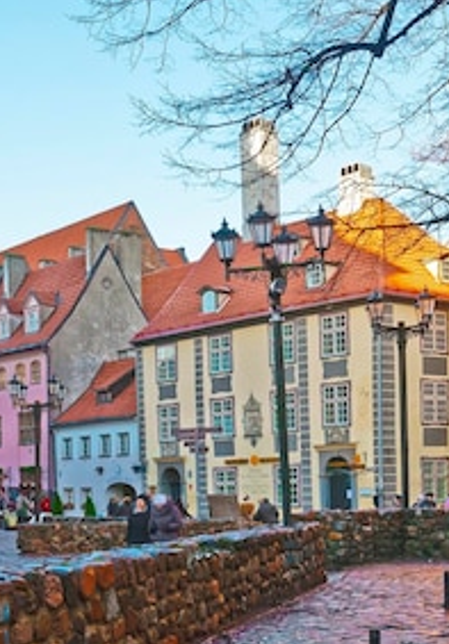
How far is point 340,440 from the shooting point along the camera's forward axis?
44.4 m

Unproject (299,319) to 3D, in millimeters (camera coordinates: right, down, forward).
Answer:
(2972, -87, 46911)

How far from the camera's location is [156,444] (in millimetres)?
52714

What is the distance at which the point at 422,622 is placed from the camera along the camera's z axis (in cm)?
1119

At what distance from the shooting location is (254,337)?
159 feet

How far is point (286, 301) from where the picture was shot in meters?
48.2

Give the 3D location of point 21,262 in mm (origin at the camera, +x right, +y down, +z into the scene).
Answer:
(-11387, -3324, 66929)

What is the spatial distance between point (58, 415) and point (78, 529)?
3362 cm

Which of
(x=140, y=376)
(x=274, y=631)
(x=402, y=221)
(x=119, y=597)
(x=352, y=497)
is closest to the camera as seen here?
(x=119, y=597)

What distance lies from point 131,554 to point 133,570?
16.5 inches

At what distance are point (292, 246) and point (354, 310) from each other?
1057 inches

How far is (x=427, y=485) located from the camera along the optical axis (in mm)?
44110

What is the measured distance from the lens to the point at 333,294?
4546 cm

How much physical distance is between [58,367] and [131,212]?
9463mm

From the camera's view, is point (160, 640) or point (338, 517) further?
point (338, 517)

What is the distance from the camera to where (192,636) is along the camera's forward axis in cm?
938

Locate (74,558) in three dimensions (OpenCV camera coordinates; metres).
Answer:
(-0.95, 1.50, 7.51)

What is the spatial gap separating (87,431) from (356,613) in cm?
4509

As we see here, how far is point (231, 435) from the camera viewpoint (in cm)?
4928

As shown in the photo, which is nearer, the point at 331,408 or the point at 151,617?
the point at 151,617

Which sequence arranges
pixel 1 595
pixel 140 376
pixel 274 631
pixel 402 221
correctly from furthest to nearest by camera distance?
pixel 140 376, pixel 402 221, pixel 274 631, pixel 1 595

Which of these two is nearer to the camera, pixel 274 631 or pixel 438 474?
pixel 274 631

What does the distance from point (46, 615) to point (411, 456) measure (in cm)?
3825
